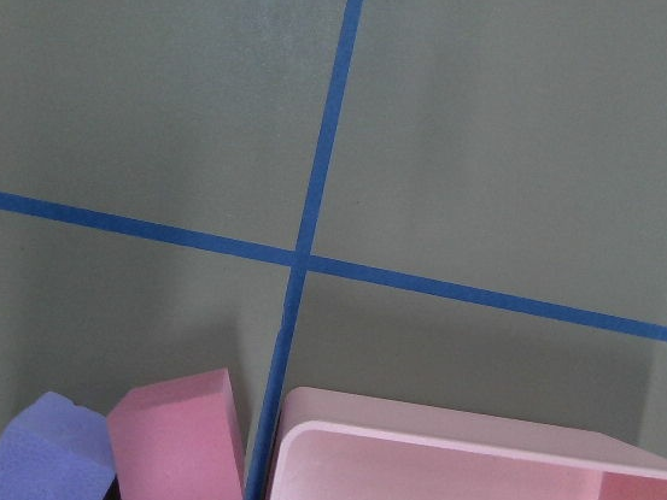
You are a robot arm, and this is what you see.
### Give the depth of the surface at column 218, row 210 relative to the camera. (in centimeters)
approx. 34.3 centimeters

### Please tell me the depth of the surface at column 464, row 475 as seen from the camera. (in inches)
approx. 14.4 inches

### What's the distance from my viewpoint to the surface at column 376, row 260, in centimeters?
approx. 35.9 centimeters

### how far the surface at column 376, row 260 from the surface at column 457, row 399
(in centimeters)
approx. 10.7 centimeters

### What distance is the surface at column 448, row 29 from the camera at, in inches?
approx. 14.3 inches

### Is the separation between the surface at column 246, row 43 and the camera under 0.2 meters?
nope

